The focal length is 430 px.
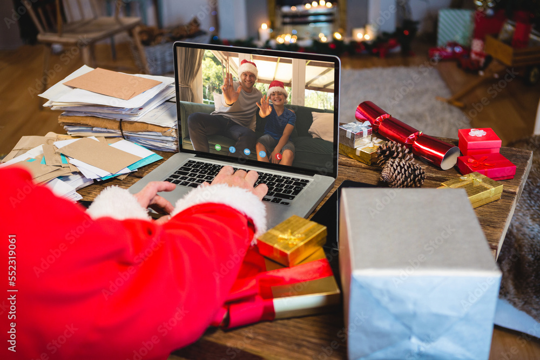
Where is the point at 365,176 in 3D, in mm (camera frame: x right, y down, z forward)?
(218, -9, 988)

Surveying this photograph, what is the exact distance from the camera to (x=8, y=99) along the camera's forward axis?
10.8 feet

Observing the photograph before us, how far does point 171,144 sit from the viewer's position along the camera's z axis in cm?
110

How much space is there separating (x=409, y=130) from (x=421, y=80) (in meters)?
2.61

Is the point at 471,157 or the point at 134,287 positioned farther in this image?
the point at 471,157

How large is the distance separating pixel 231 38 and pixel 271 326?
394cm

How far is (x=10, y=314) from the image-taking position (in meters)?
0.52

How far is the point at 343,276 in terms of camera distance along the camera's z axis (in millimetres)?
636

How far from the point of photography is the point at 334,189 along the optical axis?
94cm

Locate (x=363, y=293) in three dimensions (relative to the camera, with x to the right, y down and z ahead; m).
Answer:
(0.11, 0.14, 0.53)

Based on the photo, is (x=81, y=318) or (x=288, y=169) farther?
(x=288, y=169)

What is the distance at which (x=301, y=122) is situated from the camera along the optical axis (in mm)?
929

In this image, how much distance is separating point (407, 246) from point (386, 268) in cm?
5

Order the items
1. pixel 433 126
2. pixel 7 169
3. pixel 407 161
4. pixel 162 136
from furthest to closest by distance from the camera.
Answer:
pixel 433 126, pixel 162 136, pixel 407 161, pixel 7 169

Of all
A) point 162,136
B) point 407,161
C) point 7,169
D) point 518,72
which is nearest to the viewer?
point 7,169

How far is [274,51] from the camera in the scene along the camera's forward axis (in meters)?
0.91

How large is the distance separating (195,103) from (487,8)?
3477mm

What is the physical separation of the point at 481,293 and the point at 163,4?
435cm

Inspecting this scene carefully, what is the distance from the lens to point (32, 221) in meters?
0.48

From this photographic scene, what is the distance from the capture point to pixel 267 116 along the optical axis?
3.12ft

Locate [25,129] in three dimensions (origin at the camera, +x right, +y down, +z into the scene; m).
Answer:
(-1.63, -0.33, 2.87)

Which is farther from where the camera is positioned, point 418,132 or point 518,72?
point 518,72

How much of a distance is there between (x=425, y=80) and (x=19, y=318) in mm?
3432
